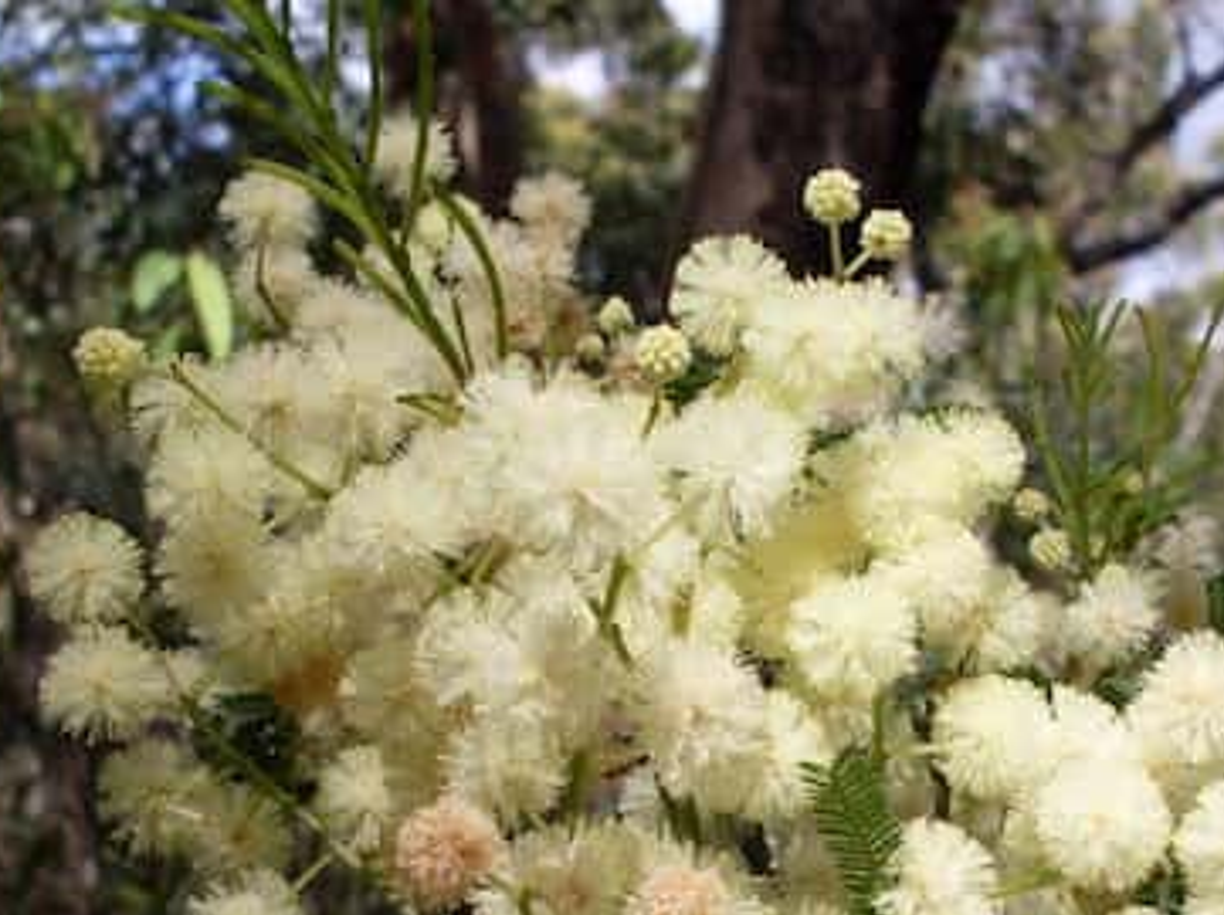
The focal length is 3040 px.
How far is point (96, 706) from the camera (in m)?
0.28
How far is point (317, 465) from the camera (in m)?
0.27
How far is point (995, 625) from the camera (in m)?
0.27
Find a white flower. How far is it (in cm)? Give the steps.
Location: (832, 347)
Endpoints: (744, 357), (923, 337)
Span in the image = √((923 - 744)² + (357 - 337)²) = 180 px
True span ≈ 1.6 cm
Depth = focal length × true span / span in the image = 3040 × 1.6 / 180 = 27.0 cm
